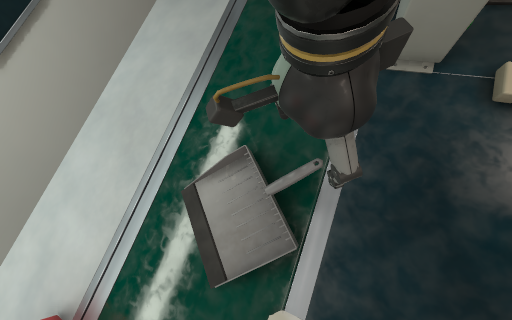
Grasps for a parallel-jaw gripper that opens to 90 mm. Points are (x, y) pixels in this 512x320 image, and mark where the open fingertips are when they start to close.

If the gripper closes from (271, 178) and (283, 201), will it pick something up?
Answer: Yes

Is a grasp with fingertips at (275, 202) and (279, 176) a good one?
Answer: No

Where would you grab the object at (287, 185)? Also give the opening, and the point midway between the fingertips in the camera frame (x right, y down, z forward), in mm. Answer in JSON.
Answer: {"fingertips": [[270, 213], [287, 210]], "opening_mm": 38, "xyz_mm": [50, 112, 426]}

